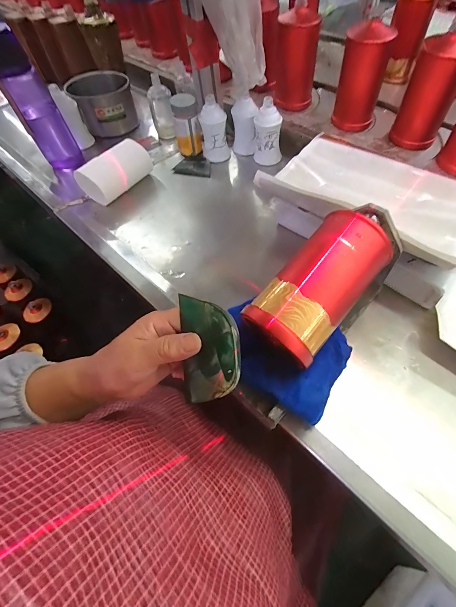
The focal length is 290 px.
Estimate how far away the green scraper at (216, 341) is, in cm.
25.4
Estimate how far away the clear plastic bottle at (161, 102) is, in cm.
66.2
